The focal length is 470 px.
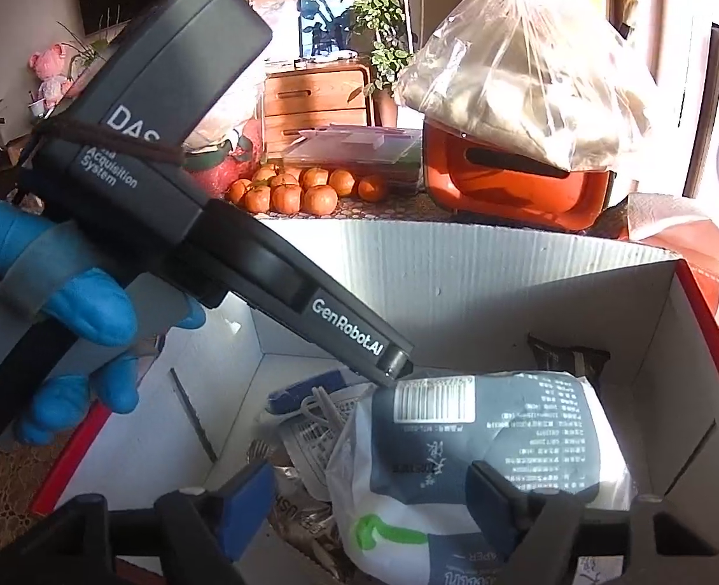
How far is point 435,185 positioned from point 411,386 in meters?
0.319

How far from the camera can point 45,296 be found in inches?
4.24

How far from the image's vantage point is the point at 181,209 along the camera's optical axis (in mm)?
122

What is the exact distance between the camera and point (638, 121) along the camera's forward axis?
1.067ft

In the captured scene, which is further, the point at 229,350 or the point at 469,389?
the point at 229,350

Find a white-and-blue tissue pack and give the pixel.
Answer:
(483, 428)

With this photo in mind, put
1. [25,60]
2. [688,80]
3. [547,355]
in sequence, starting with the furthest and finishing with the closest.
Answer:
[25,60] → [688,80] → [547,355]

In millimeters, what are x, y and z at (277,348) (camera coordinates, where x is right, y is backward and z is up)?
(-59, -337, -40)

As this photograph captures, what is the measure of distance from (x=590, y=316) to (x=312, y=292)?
0.202 m

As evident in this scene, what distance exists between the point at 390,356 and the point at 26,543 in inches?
4.86

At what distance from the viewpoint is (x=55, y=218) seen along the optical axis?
0.116 meters

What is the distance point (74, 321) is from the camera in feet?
0.376

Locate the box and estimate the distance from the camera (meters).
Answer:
(477, 268), 0.271 meters

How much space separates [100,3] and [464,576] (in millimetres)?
2325

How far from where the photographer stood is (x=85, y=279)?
11.5 centimetres

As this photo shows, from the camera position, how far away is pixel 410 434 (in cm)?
18.1

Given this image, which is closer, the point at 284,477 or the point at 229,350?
the point at 284,477

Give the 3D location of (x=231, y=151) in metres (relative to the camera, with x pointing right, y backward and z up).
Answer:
(-0.161, -0.572, 0.183)

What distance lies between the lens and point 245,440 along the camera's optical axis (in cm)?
28.1
